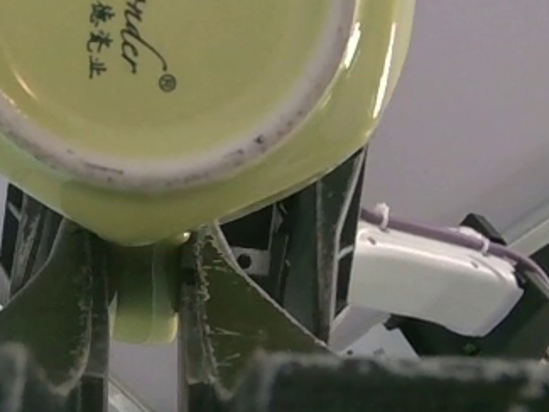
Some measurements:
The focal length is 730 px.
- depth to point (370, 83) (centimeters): 9.7
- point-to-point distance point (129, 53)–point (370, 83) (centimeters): 3.2
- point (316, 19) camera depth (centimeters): 8.8
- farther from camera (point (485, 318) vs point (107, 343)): point (485, 318)
